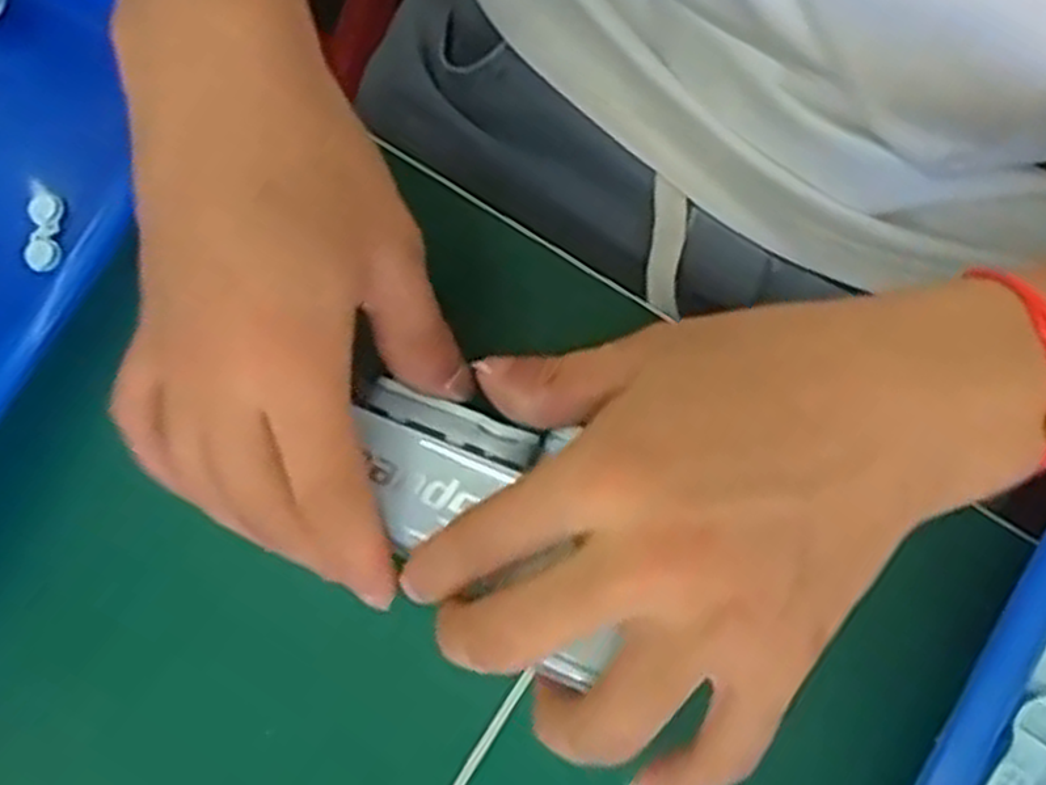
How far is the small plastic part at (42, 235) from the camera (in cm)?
31.4
